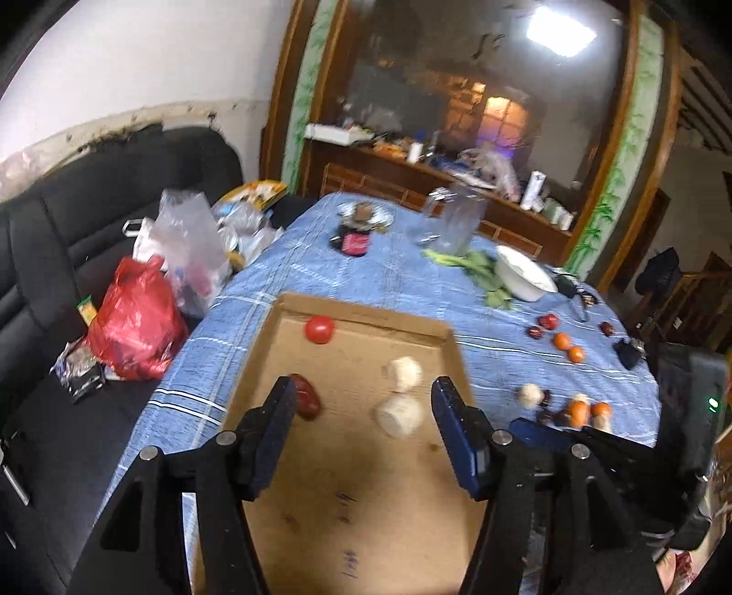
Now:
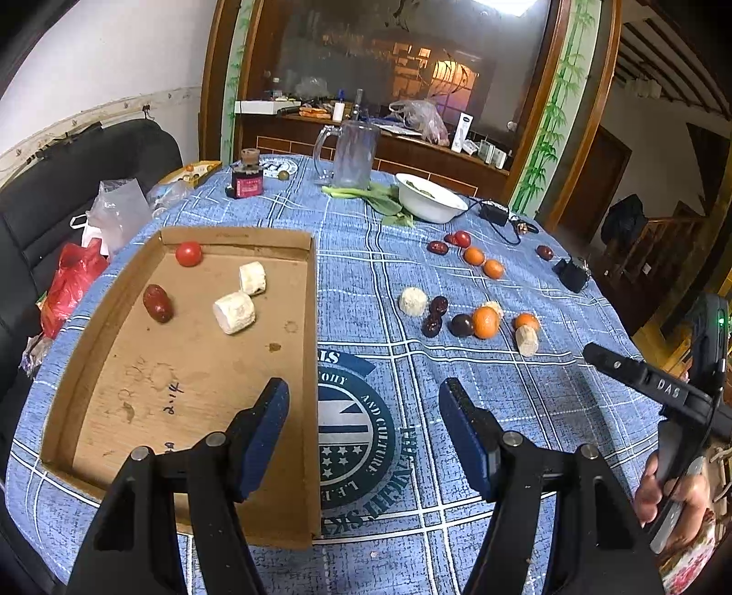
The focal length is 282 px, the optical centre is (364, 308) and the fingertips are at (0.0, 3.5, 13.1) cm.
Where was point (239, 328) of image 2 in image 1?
[411, 435]
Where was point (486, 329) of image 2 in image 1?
[580, 421]
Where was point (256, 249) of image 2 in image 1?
[393, 331]
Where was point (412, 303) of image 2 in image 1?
[530, 399]
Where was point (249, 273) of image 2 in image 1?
[406, 371]
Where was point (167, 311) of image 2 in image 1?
[318, 408]
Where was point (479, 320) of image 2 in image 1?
[576, 414]
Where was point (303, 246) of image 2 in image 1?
[441, 335]
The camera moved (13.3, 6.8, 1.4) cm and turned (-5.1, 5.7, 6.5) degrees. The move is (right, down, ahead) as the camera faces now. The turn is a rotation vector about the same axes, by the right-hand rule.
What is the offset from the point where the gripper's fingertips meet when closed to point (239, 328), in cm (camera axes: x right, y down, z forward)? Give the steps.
Match in image 1: (411, 435)
Lens distortion: too large to triangulate
Depth by eye ≈ 22.5 cm
Right of the camera ≈ -10.8 cm
Down from the camera ≈ 1.7 cm
From the fingertips = (right, down, depth) - fingertips = (-10.8, 1.7, 22.5) - (0.0, 3.5, 13.1) = (-10.8, -1.8, 9.4) cm
Between the fingers? no
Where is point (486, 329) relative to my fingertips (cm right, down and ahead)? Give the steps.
Match in image 1: (580, 421)
Lens distortion: too large to triangulate
Depth by eye ≈ 28.8 cm
Right of the camera ≈ 13.3 cm
Down from the camera ≈ 2.3 cm
From the fingertips = (right, down, depth) - fingertips = (13.3, 2.3, 28.8) - (0.0, 3.5, 13.1) = (13.3, -1.2, 15.7) cm
Between the fingers? no
